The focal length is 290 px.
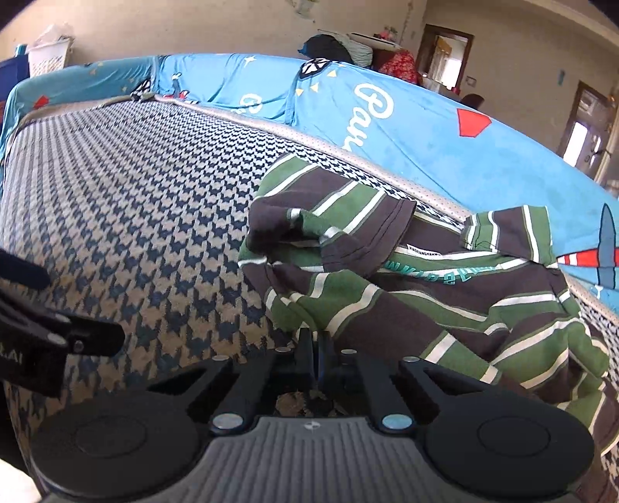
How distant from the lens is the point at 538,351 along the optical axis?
15.3cm

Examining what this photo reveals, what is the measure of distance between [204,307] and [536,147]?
49.0cm

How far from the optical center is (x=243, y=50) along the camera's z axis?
1.573 m

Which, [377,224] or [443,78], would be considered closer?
[377,224]

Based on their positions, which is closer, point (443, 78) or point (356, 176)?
point (356, 176)

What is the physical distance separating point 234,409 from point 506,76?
464.0cm

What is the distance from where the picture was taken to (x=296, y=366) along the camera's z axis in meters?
0.093

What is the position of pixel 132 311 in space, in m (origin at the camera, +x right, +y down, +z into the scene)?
(-0.116, 0.028, 0.161)

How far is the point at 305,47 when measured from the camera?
165.7 cm

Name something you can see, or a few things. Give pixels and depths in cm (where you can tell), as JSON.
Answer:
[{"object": "bright blue cover", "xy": [387, 116], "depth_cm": 43.0}, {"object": "white basket", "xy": [48, 54]}, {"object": "houndstooth-covered bed", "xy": [135, 217], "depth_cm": 24.6}]

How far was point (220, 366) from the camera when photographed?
8.1 cm

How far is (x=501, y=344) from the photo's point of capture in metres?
0.164

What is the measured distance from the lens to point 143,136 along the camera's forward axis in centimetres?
44.4

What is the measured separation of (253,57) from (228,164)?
1.390 feet

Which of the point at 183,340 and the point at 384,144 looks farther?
the point at 384,144

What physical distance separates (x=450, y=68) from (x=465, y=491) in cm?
497.9

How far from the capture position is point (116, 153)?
368 mm

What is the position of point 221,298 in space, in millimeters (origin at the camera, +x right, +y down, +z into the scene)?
(-61, 21, 190)
